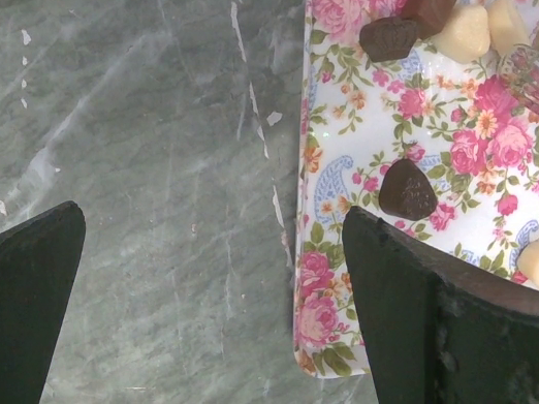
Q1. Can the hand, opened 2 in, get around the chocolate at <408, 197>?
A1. Yes

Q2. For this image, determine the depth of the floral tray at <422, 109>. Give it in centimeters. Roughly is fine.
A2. Approx. 26 cm

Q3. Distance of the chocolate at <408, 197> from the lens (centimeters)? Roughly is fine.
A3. Approx. 25 cm

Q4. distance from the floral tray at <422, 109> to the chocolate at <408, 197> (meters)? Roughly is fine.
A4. Approx. 0.05 m

